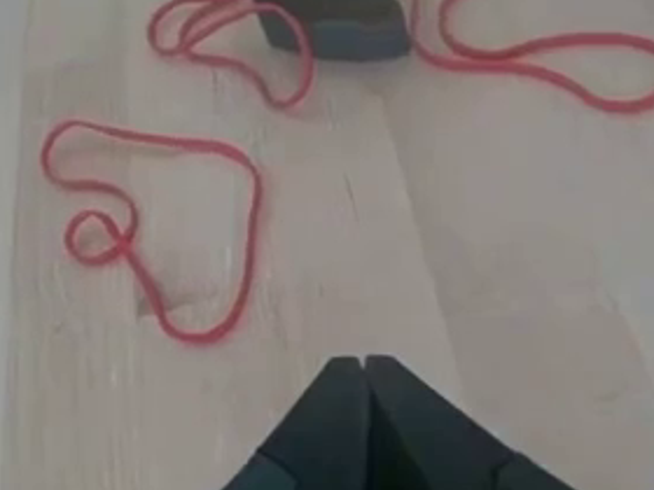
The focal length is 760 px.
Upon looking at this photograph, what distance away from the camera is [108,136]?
0.288 metres

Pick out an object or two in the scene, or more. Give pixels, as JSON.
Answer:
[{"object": "dark band", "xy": [332, 22]}]

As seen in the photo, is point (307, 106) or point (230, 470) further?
point (307, 106)

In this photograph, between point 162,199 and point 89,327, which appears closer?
point 89,327

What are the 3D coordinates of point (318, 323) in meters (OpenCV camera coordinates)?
(-0.003, 0.024, 0.228)

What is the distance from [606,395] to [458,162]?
8.8 centimetres

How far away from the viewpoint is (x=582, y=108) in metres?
0.252

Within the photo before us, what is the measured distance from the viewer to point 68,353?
23.9cm

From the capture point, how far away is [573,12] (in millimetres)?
275

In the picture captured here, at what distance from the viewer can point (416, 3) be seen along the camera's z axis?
293 millimetres

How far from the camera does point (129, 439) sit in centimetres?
21.9

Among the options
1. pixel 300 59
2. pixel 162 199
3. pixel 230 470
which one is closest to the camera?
pixel 230 470

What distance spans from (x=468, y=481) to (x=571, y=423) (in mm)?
139

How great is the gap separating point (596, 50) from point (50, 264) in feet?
0.657

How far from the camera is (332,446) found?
77mm

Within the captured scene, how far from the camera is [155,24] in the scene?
31.7 centimetres

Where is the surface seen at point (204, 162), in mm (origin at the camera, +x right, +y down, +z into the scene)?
(-44, -29, 271)

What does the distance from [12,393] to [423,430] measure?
0.626 ft
